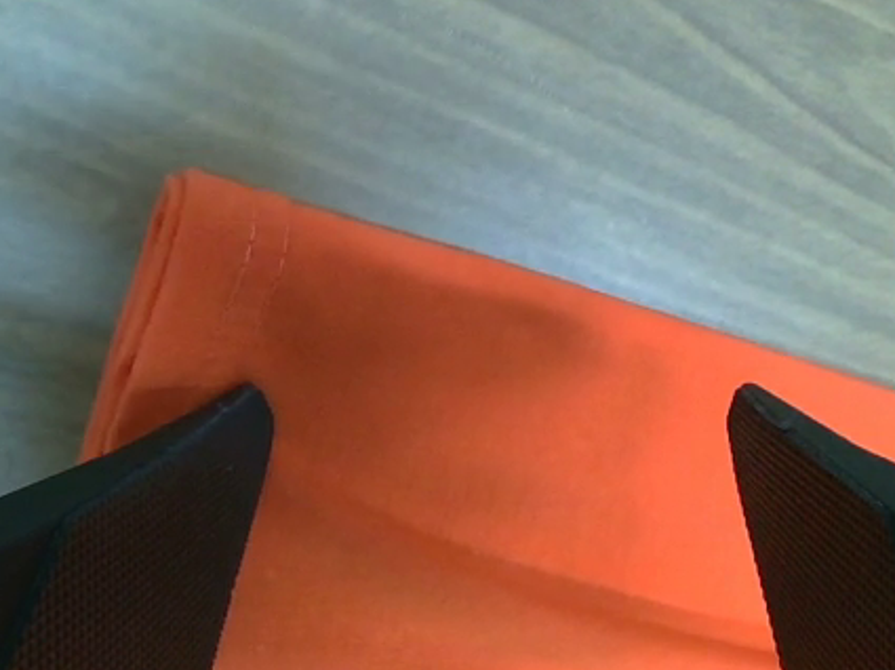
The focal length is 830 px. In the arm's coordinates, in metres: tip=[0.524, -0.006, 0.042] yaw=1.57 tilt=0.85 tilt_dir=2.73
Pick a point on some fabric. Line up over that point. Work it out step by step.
Fabric: pixel (502, 593)
Going straight down, the gripper lands at: (454, 381)
Offset right in the image ≈ 0.011 m
Offset up in the image ≈ -0.048 m
Image right, in the arm's axes = (cos(yaw), sin(yaw)) = (cos(1.57), sin(1.57)) = (0.001, 1.000)
Image up, in the arm's axes = (-sin(yaw), cos(yaw)) = (-1.000, 0.001)
Move = offset right × image right + offset up × image up = 0.011 × (0.001, 1.000) + (-0.048) × (-1.000, 0.001) = (0.048, 0.011) m
Goal = tip + move = (0.524, -0.006) + (0.048, 0.011) = (0.572, 0.005) m
Distance to move = √(0.048² + 0.011²) = 0.049 m
Lined up before the move (within 0.02 m)? 0.049 ≥ 0.02, so no
